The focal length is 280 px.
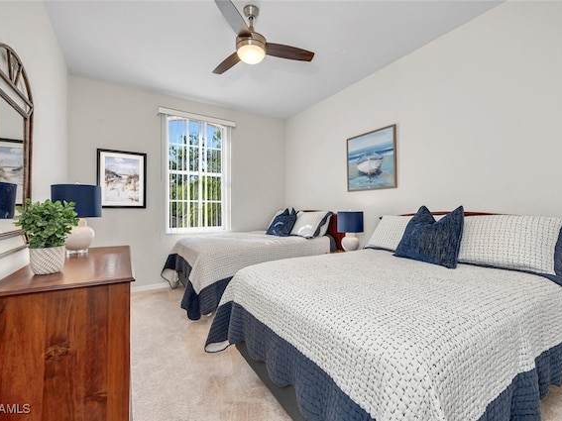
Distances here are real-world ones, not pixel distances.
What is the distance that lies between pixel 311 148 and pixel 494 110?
245 centimetres

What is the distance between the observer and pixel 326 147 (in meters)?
4.05

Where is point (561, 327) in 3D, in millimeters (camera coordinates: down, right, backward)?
(629, 1508, -1491)

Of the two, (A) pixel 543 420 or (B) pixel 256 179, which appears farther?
(B) pixel 256 179

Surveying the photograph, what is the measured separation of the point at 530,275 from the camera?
64.3 inches

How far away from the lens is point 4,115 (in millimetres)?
1271

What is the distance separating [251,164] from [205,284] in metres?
2.51

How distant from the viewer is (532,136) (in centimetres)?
206

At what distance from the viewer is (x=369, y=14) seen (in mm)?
2295

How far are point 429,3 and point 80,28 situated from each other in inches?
118

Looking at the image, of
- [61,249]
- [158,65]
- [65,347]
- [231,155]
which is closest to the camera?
[65,347]

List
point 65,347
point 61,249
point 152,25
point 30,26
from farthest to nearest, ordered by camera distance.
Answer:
1. point 152,25
2. point 30,26
3. point 61,249
4. point 65,347

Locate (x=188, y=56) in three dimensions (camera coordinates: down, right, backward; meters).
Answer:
(-1.63, -0.98, -2.93)

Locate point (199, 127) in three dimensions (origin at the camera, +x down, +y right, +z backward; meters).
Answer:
(-1.29, -1.26, -4.25)

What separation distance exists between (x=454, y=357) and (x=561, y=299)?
3.86ft

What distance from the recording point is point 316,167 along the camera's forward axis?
14.0 ft

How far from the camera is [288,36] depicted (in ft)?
8.40

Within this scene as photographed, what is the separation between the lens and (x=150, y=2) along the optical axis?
216 cm

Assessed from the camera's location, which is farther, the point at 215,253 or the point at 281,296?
the point at 215,253

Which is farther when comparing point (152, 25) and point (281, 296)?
point (152, 25)

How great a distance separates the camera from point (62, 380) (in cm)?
100

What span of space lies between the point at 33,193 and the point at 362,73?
3387 millimetres

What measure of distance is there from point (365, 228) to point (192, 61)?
2770 millimetres
